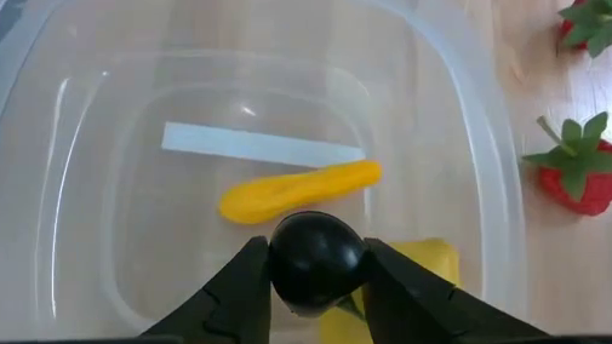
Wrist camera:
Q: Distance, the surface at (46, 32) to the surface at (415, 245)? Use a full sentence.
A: As the crow flies, the surface at (46, 32) to the surface at (415, 245) is 17.0 centimetres.
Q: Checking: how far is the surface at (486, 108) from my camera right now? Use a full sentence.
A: From the viewpoint of this photo, the surface at (486, 108) is 20.2 centimetres away.
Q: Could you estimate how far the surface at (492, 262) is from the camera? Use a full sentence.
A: The surface at (492, 262) appears at a camera distance of 17.6 centimetres.
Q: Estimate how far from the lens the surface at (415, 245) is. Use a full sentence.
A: In this image, the depth of the surface at (415, 245) is roughly 12.7 centimetres.
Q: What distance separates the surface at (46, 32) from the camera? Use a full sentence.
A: The range from the camera to the surface at (46, 32) is 16.4 centimetres.
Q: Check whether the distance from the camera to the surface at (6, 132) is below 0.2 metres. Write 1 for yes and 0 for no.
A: 1
